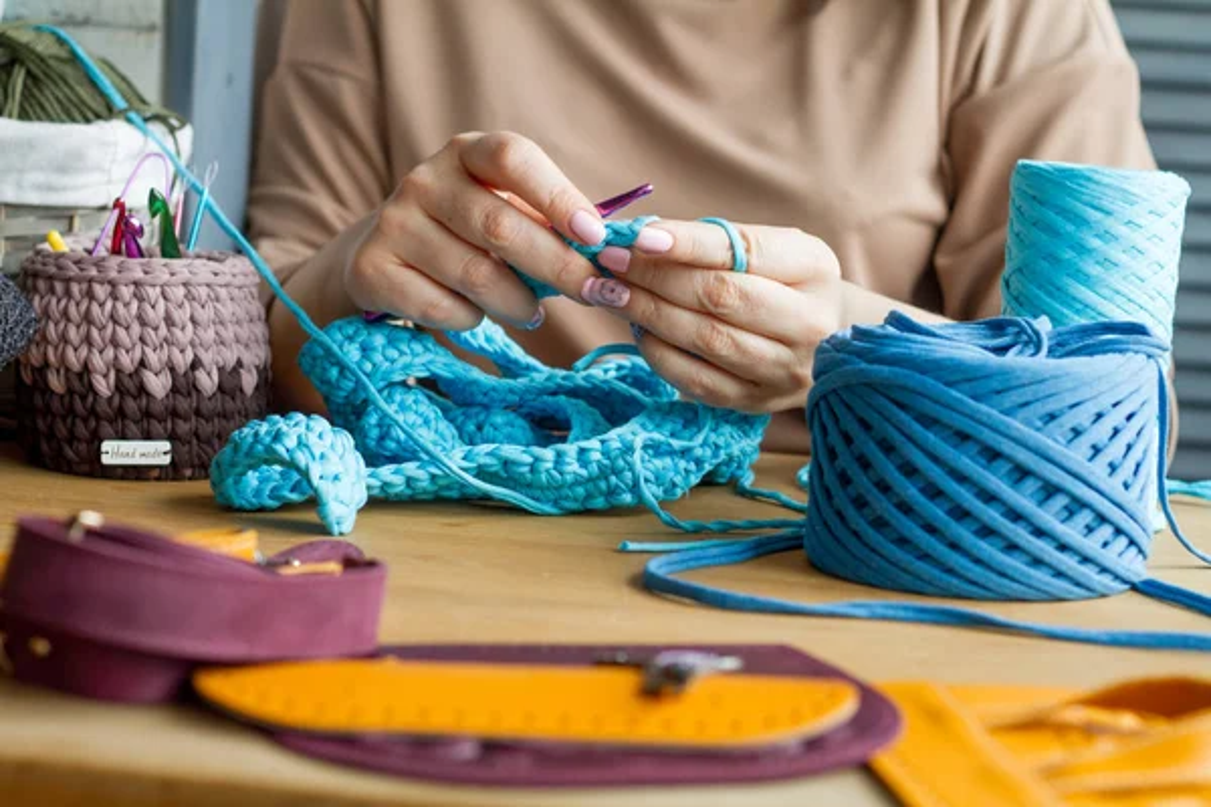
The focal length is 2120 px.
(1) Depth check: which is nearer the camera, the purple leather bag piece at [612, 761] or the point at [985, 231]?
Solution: Pretty sure it's the purple leather bag piece at [612, 761].
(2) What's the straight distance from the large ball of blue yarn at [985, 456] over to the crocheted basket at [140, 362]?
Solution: I get 0.427 meters.
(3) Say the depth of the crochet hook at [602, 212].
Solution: Roughly 1.010 meters from the viewpoint.
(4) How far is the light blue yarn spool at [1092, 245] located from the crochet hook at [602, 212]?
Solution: roughly 0.229 meters
